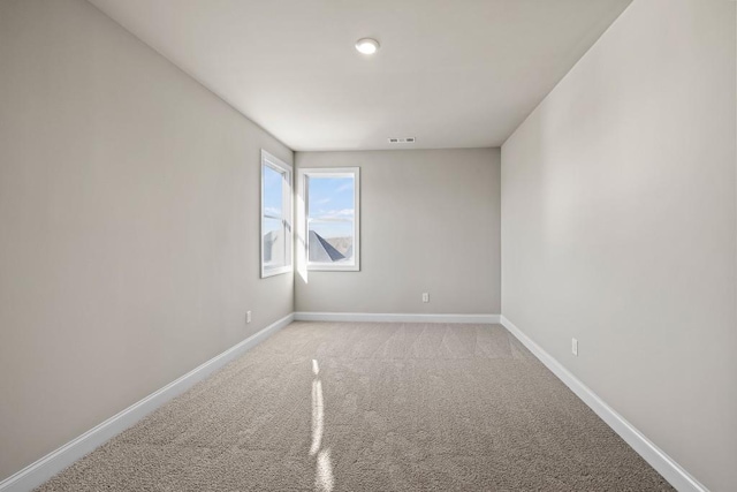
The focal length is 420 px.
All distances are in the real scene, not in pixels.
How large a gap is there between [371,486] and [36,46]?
8.24ft

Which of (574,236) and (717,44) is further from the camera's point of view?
(574,236)

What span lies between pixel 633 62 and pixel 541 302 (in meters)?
2.22

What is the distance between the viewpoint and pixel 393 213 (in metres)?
5.80

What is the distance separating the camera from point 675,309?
1.89m

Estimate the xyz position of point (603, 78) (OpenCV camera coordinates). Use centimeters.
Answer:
(144, -102, 257)

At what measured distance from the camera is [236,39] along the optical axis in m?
2.62

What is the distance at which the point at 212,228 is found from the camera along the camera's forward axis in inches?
141

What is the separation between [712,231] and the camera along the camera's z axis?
1.65 m

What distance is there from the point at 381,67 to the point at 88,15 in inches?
70.0

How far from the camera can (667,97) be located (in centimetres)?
193

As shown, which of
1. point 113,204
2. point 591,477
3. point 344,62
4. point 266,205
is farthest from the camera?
point 266,205

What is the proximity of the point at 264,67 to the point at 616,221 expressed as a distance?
255 centimetres

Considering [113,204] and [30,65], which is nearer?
[30,65]

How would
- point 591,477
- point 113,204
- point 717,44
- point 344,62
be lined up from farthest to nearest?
point 344,62 → point 113,204 → point 591,477 → point 717,44

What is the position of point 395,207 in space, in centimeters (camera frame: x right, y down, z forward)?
(37, -52, 580)

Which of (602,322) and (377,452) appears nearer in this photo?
(377,452)

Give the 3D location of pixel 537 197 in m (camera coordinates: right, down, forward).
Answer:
(1.60, -0.46, 3.98)

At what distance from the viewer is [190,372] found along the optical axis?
127 inches

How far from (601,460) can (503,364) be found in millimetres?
1682

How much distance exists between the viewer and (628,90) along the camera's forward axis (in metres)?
2.28

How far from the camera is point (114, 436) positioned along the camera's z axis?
7.84 ft

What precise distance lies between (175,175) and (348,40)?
5.04 ft
